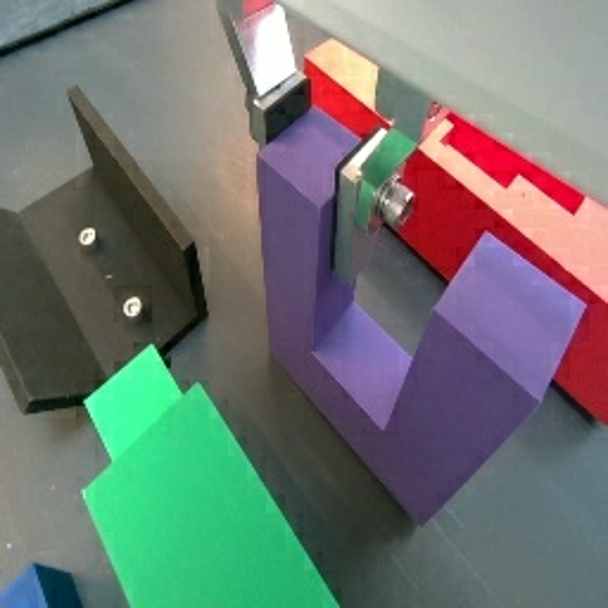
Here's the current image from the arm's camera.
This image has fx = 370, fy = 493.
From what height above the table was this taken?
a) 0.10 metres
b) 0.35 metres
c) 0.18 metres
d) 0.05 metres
c) 0.18 metres
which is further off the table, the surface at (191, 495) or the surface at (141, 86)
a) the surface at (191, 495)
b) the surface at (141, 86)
a) the surface at (191, 495)
